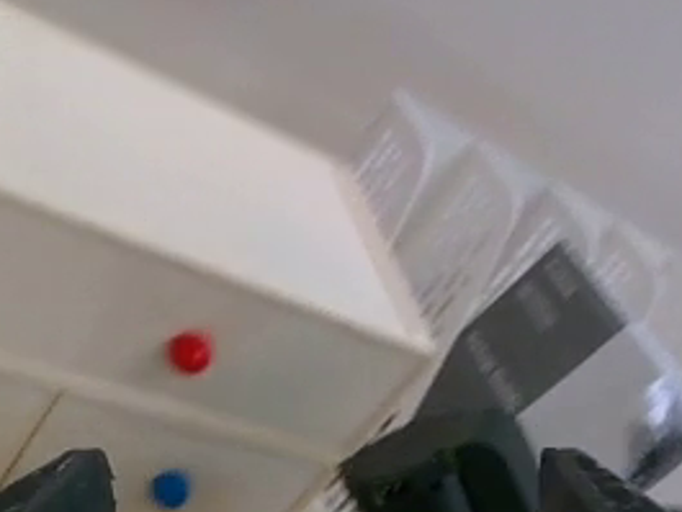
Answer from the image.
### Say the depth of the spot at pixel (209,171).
48.4 cm.

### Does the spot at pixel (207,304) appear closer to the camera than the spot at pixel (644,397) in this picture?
yes

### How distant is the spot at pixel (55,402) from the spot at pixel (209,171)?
I'd say 13.1 cm.

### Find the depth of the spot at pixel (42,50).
I'd say 47.9 cm.

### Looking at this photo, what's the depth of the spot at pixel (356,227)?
It's 54.1 cm away.

